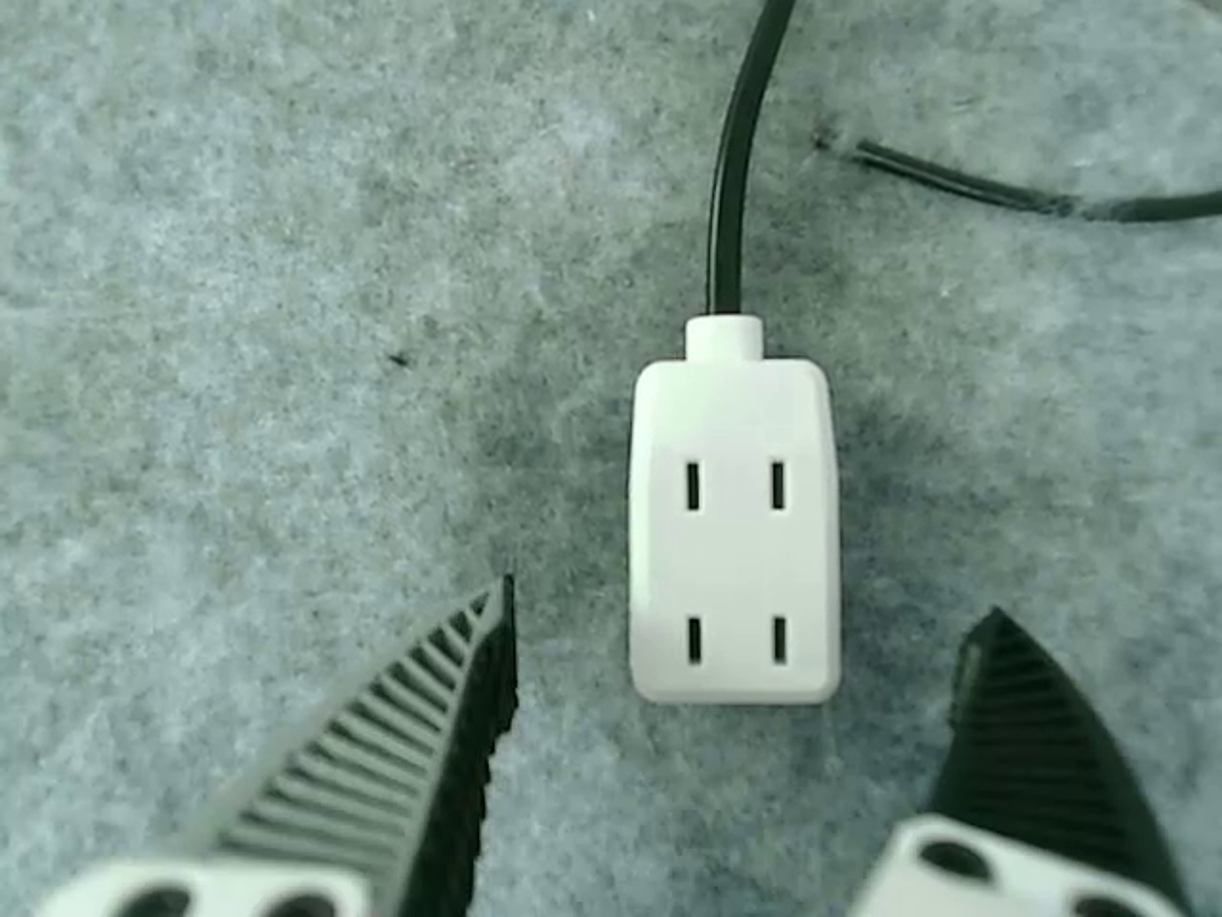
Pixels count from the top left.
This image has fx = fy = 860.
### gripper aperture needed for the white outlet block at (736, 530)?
The white outlet block at (736, 530): about 27 millimetres.

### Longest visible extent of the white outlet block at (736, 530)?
About 52 millimetres.

